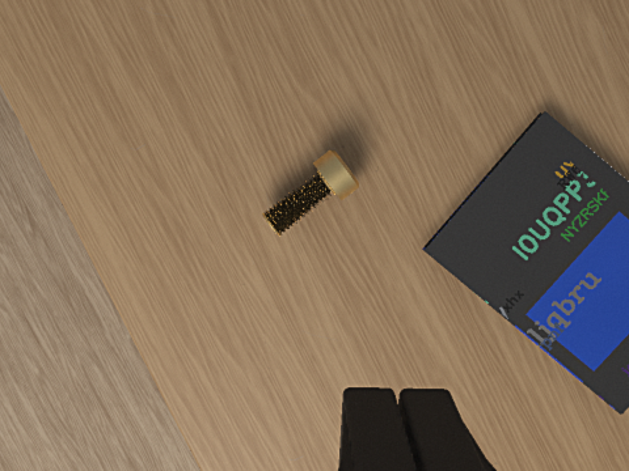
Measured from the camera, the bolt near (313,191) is 15 inches away.
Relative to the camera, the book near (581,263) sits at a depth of 16 inches.
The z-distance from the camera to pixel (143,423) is 44 inches.
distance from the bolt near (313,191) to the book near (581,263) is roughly 7 inches
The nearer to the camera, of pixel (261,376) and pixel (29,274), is pixel (261,376).
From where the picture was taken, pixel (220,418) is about 17 inches away.
